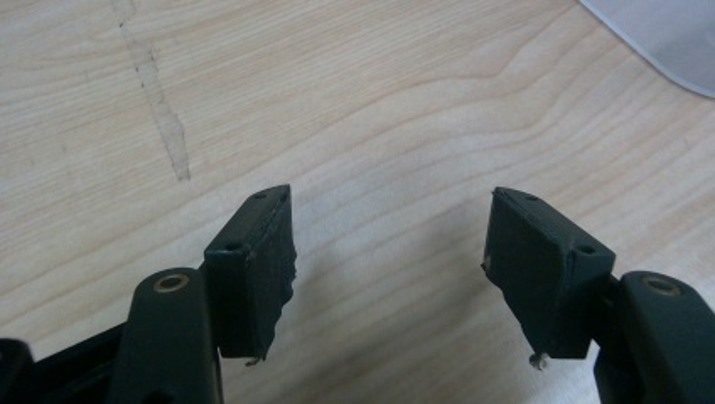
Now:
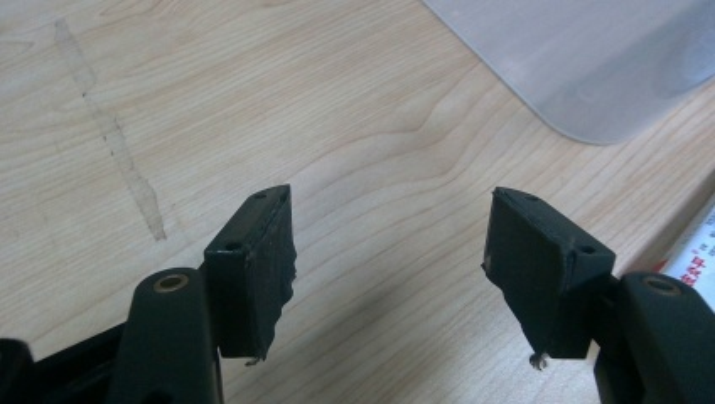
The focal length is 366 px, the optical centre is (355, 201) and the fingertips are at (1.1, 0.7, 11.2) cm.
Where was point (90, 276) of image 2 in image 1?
[102, 214]
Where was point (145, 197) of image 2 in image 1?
[172, 133]
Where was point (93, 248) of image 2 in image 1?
[110, 183]
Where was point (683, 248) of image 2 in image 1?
out of view
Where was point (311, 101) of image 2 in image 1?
[369, 40]
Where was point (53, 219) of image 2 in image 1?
[71, 150]
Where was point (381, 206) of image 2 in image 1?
[447, 159]
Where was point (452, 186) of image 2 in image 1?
[538, 141]
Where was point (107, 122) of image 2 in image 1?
[141, 53]
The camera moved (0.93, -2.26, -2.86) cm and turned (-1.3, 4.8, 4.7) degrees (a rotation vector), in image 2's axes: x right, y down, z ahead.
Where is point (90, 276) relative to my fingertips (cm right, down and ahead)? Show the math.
Match in image 1: (102, 214)
Lens distortion: small
Corrected for the turn = (102, 214) rotated by (1.3, -4.8, -4.7) degrees = (56, 230)
Parallax in y = 230 - 276 = -46 px
Pixels from centre = 230 - 201 = 29 px
Depth = (focal length · move down - pixels from centre · move ahead) / parallax = (366 · (-2.26) - 29 · (-2.86)) / (-46) = (-827.16 - (-82.94)) / (-46) = -744.22 / (-46) = 16.2 cm
Right of the camera ≈ -11.9 cm
Down from the camera ≈ 3.4 cm
From the fingertips = (right, down, depth) - fingertips = (-11.9, 3.4, 16.2) - (1.1, 0.7, 11.2) = (-13.0, 2.7, 5.0) cm
Between the fingers? no
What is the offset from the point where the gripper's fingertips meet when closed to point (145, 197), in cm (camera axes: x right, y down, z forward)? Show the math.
Match in image 1: (172, 133)
Lens distortion: small
Corrected for the turn = (172, 133) rotated by (1.3, -4.8, -4.7) degrees = (125, 138)
Parallax in y = 138 - 197 = -59 px
Pixels from centre = 138 - 201 = -63 px
Depth = (focal length · move down - pixels from centre · move ahead) / parallax = (366 · (-2.26) - (-63) · (-2.86)) / (-59) = (-827.16 - 180.18) / (-59) = -1007.34 / (-59) = 17.1 cm
Right of the camera = (x - centre x) · depth / focal length = (145 - 355) · 17.1 / 366 = -9.8 cm
Down from the camera = (y - centre y) · depth / focal length = (197 - 201) · 17.1 / 366 = -0.2 cm
From the fingertips = (right, down, depth) - fingertips = (-9.8, -0.2, 17.1) - (1.1, 0.7, 11.2) = (-10.9, -0.9, 5.9) cm
Between the fingers? no
